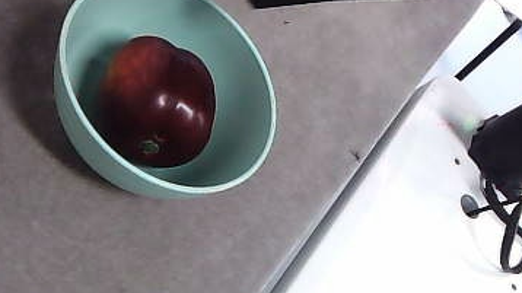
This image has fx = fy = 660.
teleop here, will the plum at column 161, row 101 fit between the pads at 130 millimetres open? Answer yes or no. Yes
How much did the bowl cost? Can't tell from the photo.
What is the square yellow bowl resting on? The bowl is round and pale green, and it's on a grey-brown surface.
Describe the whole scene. A shiny dark red fruit sits inside a round, pale green bowl on a grey-brown surface. The surface's edge runs diagonally across the view, with a bright white area beyond it. At the right side there is a black object with what look like dark cables or loops.
